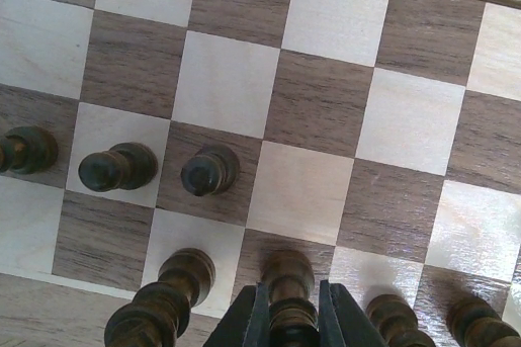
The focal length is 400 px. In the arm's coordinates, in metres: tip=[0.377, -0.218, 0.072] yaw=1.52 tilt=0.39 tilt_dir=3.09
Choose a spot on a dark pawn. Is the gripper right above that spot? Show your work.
Dark pawn: at (26, 150)
Going straight down, the gripper lands at: (294, 265)
Gap right in the picture ≈ -0.081 m
Gap up in the picture ≈ 0.039 m
Picture right, in the arm's axes = (cos(yaw), sin(yaw)) = (cos(1.52), sin(1.52)) = (0.051, 0.999)
Picture up, in the arm's axes = (-sin(yaw), cos(yaw)) = (-0.999, 0.051)
Move = gap right × picture right + gap up × picture up = -0.081 × (0.051, 0.999) + 0.039 × (-0.999, 0.051) = (-0.043, -0.079) m
Target = tip + move = (0.377, -0.218) + (-0.043, -0.079) = (0.334, -0.297) m
Length of the move = √((-0.043)² + (-0.079)²) = 0.090 m
Lined up (within 0.02 m)? 0.090 ≥ 0.02, so no
